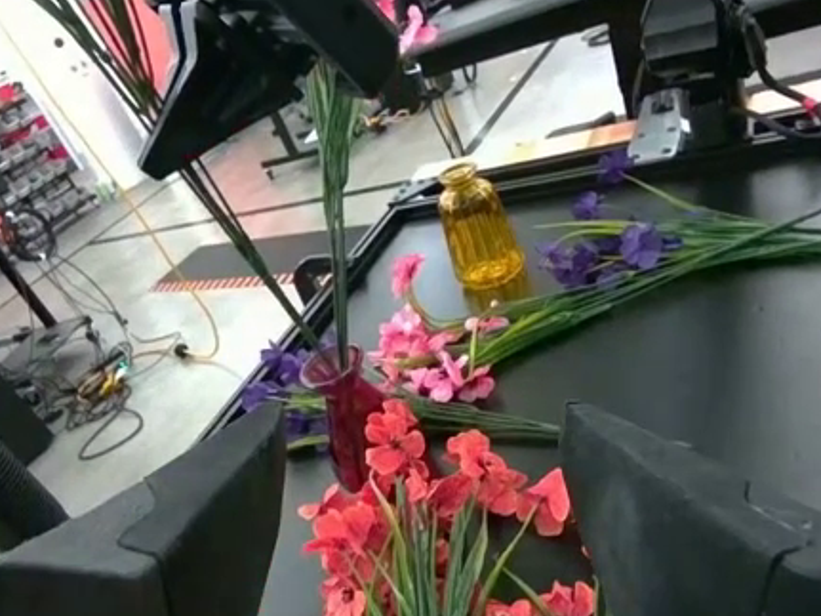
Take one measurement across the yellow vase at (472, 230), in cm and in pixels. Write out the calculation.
Physical size: about 5.9 cm
Edges: (446, 242), (507, 216)
Apparent size = sqrt((507 - 446)^2 + (242 - 216)^2) = 66 px
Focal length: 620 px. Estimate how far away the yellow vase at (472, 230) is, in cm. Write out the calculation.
Distance = focal length * physical size / apparent size = 620 * 5.9 / 66 = 55.4 cm
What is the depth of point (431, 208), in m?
0.773
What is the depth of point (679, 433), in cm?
36.5
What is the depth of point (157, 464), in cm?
212.0
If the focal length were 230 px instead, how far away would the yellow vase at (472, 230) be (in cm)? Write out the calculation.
Distance = focal length * physical size / apparent size = 230 * 5.9 / 66 = 20.6 cm
